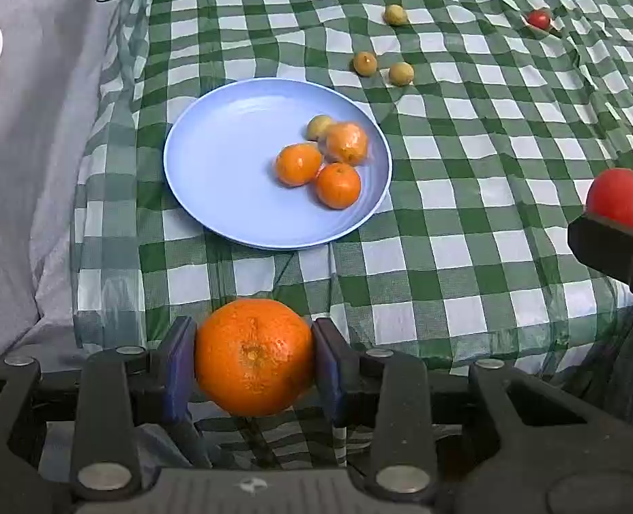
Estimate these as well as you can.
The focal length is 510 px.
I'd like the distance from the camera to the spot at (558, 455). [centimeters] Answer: It's about 6.5 cm away.
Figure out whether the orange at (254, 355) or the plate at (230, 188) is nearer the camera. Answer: Going with the orange.
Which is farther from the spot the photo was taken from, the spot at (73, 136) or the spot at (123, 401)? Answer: The spot at (73, 136), I'd say.
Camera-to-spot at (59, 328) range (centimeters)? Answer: The depth is 33.1 cm.
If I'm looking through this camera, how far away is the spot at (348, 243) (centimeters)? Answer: Depth: 41.9 cm.
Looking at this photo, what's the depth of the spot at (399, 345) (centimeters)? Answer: Roughly 38.0 cm.
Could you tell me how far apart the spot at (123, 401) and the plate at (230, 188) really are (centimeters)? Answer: That's roughly 35.9 cm.
